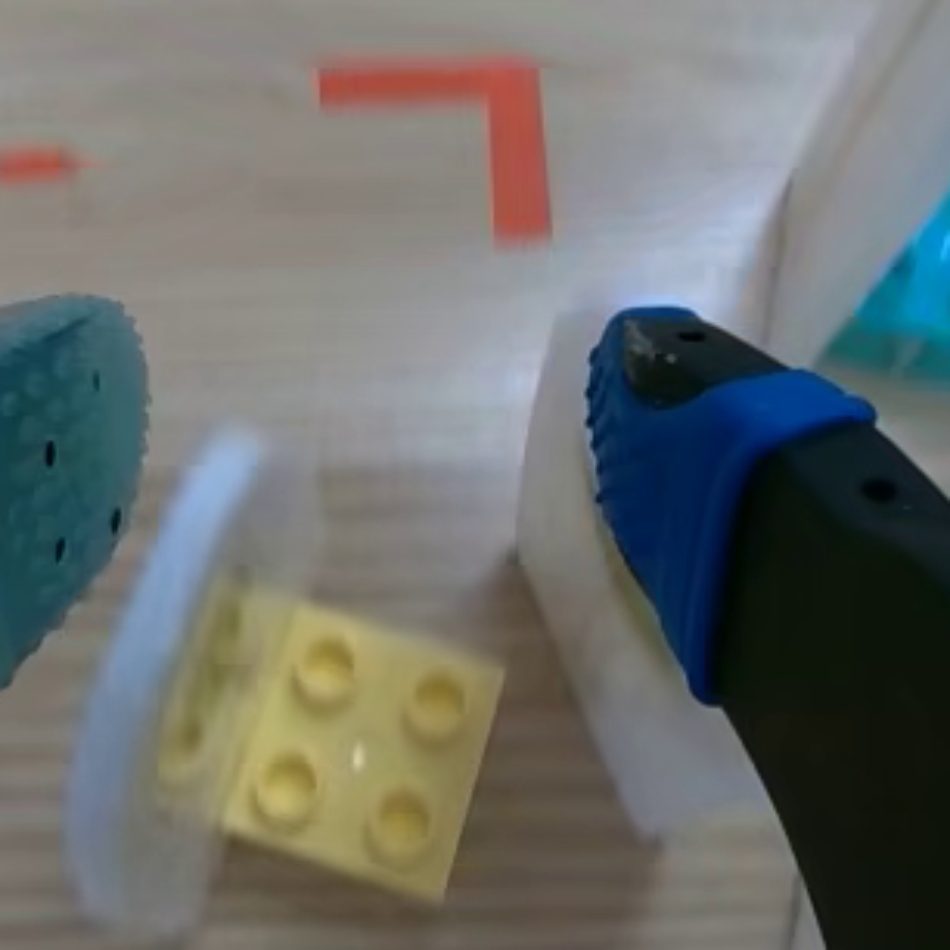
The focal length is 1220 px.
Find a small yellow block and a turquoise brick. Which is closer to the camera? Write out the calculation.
Small yellow block: at (364, 752), depth ≈ 18.1 cm
Turquoise brick: at (936, 324), depth ≈ 20.2 cm
Compare the depths: 18.1 < 20.2
Closer to the camera: small yellow block
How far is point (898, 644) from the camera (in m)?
0.089
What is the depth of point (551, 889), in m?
0.186
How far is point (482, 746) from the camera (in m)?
0.183
